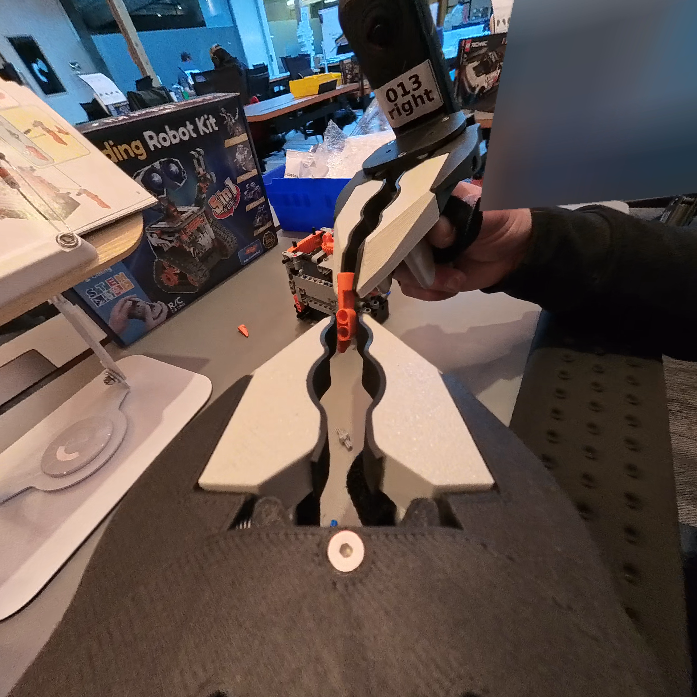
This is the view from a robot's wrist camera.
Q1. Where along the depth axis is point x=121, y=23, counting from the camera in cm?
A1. Looks like 450.7 cm.

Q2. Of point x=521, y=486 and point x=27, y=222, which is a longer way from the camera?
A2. Point x=27, y=222 is more distant.

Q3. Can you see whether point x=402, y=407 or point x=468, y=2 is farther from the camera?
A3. It's point x=468, y=2.

